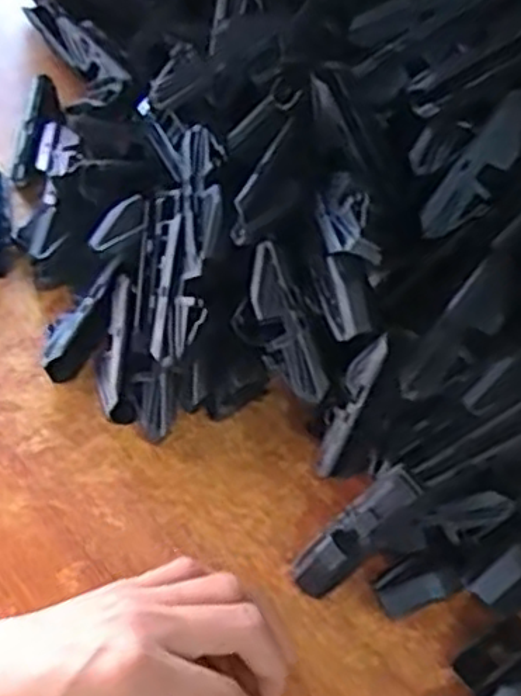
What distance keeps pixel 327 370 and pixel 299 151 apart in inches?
3.78

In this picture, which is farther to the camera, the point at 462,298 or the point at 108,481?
the point at 108,481

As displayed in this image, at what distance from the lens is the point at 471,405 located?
1.112 ft

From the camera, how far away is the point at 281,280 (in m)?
0.36

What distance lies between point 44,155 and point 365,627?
0.913 feet

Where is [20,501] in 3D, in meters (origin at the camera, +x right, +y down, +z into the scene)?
(-0.109, 0.069, 0.370)

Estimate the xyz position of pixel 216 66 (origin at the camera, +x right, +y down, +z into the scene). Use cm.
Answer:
(-2.1, -13.7, 39.3)

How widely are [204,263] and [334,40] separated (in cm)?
11.9

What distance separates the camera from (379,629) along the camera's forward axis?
14.29 inches

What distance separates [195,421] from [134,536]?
6.2 cm

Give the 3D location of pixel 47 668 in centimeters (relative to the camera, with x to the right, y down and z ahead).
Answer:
(-7.5, 11.3, 28.9)

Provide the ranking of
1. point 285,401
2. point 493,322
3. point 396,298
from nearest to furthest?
1. point 493,322
2. point 396,298
3. point 285,401

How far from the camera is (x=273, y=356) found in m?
0.36

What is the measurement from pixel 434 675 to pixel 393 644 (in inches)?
0.80

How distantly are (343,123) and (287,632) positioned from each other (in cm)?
22.3

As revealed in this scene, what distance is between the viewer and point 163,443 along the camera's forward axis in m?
0.39

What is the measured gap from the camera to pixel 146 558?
1.197 feet

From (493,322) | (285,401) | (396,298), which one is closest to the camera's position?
(493,322)

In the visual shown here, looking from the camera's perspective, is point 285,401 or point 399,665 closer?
point 399,665

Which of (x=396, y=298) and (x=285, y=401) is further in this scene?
(x=285, y=401)

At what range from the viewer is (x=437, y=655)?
14.18 inches

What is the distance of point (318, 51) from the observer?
1.202 ft

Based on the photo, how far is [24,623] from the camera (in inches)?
12.54
